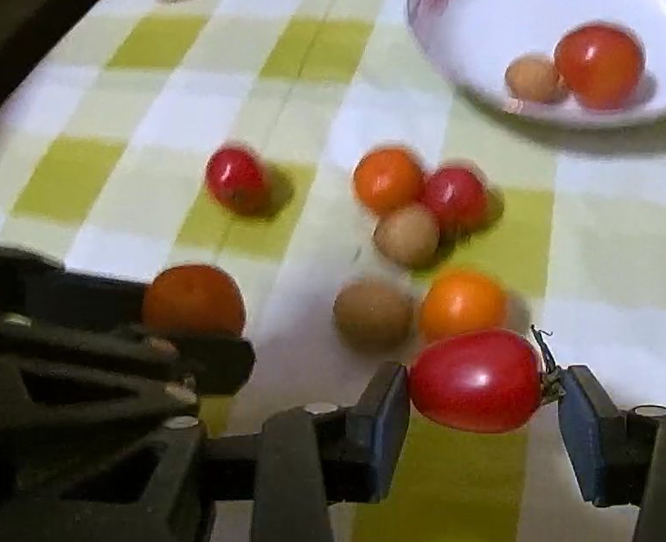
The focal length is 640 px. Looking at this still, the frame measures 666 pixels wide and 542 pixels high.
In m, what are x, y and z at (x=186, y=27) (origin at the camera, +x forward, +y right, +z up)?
(0.383, -0.098, 0.150)

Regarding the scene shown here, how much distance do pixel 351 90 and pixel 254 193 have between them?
8.8 cm

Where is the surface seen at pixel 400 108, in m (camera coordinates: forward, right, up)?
(0.314, 0.033, 0.081)

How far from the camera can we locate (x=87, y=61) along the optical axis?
38.0 cm

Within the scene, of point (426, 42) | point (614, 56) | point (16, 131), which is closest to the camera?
point (614, 56)

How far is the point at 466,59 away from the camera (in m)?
0.312

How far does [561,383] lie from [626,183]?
0.174 meters

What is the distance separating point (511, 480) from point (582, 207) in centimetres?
12.5

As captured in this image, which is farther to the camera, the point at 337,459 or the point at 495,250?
the point at 495,250

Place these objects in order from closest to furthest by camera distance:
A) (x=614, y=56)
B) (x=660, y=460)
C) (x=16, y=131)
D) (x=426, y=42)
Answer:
(x=660, y=460) < (x=614, y=56) < (x=426, y=42) < (x=16, y=131)

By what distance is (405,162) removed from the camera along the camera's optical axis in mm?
265

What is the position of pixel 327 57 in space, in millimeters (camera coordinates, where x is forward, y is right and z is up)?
(345, -6, 117)

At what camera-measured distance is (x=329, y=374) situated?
0.245 metres

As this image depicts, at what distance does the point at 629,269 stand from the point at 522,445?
0.288 feet

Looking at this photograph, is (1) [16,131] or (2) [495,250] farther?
(1) [16,131]

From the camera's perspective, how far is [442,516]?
0.681 feet

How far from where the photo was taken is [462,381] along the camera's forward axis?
132 mm

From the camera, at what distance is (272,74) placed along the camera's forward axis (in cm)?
34.3

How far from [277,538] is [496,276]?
0.203 m

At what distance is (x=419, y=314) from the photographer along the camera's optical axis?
0.251 meters

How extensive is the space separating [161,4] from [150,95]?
96 mm

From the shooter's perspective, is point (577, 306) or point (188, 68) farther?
point (188, 68)

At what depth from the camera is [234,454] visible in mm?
96
